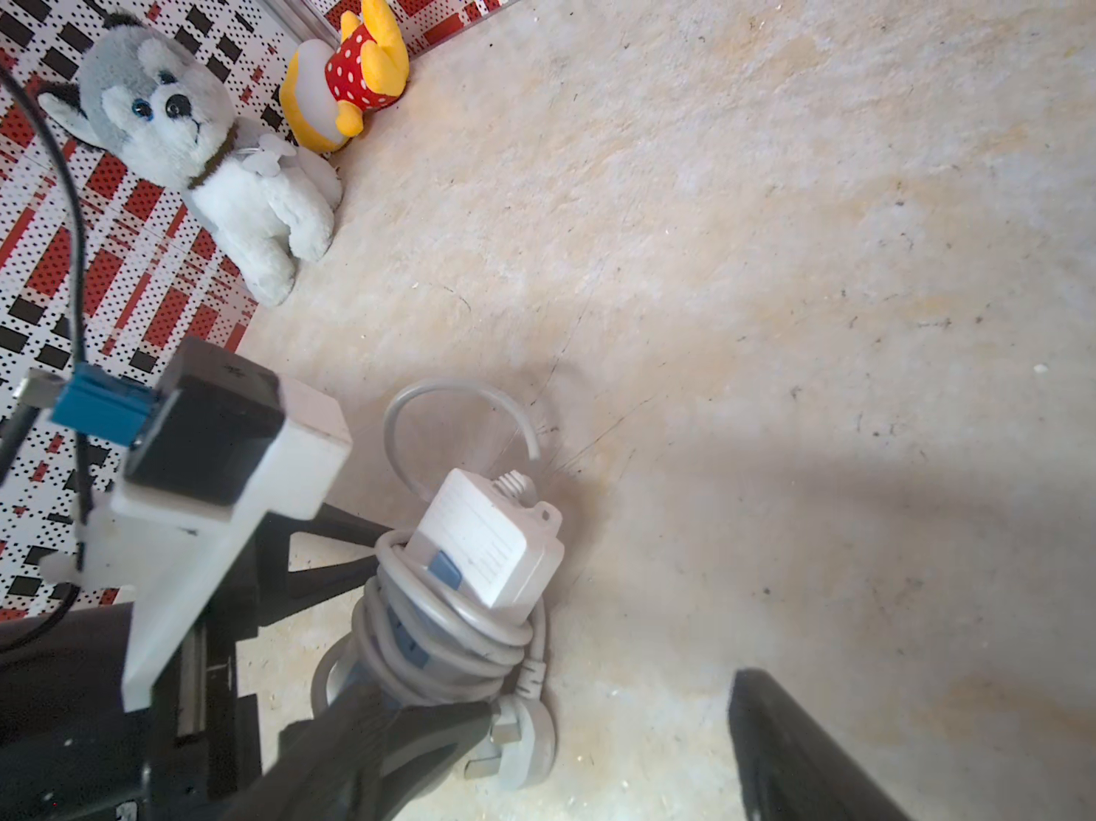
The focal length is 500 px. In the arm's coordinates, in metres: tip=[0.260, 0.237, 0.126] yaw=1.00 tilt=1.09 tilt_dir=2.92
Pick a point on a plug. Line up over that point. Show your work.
Plug: pixel (523, 743)
Where the gripper would land: (734, 731)
Error right in the picture ≈ -0.084 m
Error up in the picture ≈ -0.005 m
Picture right, in the arm's axes = (cos(yaw), sin(yaw)) = (cos(1.00), sin(1.00)) = (0.540, 0.841)
Picture up, in the arm's axes = (-sin(yaw), cos(yaw)) = (-0.841, 0.540)
Move = error right × picture right + error up × picture up = -0.084 × (0.540, 0.841) + (-0.005) × (-0.841, 0.540) = (-0.041, -0.073) m
New position = tip + move = (0.260, 0.237) + (-0.041, -0.073) = (0.219, 0.164) m
Distance to move = √((-0.041)² + (-0.073)²) = 0.084 m
Lined up before moving (within 0.02 m)? 0.084 ≥ 0.02, so no
